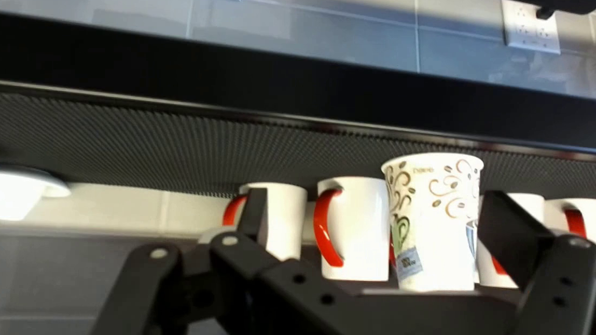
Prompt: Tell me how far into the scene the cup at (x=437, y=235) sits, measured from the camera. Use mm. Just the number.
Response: 316

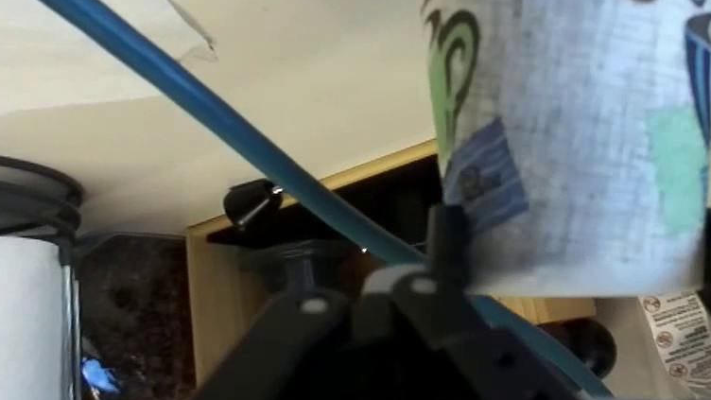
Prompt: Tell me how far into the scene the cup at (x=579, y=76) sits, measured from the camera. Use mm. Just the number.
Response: 140

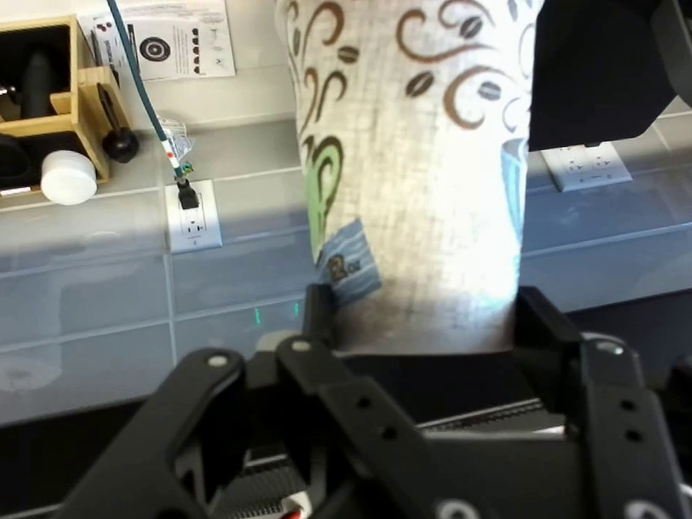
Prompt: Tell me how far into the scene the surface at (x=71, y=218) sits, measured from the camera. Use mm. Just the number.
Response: 709

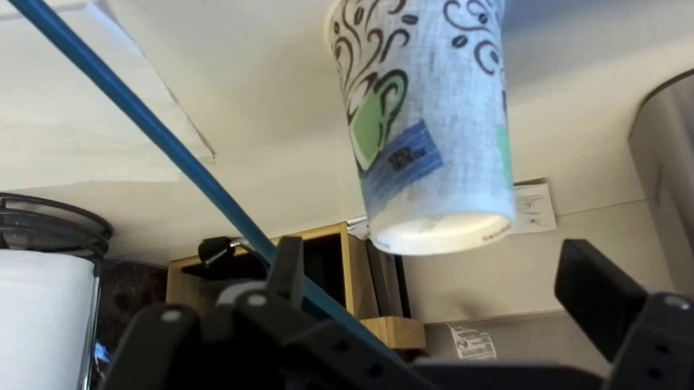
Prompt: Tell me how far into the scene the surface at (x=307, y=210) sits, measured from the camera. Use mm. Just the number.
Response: 479

